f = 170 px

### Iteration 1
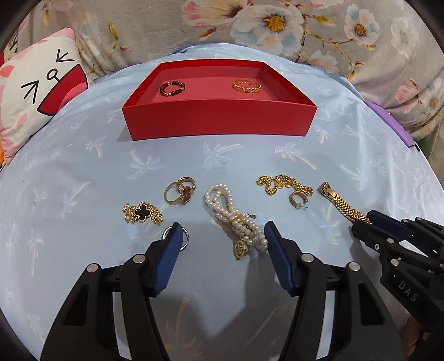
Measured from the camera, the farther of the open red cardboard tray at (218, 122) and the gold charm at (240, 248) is the open red cardboard tray.

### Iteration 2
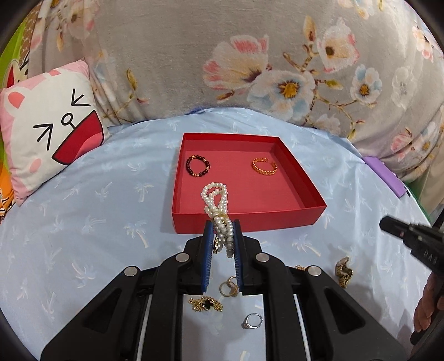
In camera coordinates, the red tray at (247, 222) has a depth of 234 millimeters.
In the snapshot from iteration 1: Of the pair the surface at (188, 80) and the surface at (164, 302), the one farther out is the surface at (188, 80).
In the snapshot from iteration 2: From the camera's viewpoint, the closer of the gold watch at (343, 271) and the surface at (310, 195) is the gold watch at (343, 271).
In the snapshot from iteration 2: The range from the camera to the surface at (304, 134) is 487 millimeters.
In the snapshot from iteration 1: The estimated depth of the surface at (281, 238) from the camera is 92 millimeters.
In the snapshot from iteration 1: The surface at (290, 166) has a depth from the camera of 178 millimeters.
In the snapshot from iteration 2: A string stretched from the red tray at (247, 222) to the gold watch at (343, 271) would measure 181 millimeters.
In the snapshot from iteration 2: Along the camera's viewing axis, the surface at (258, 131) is 457 millimeters out.
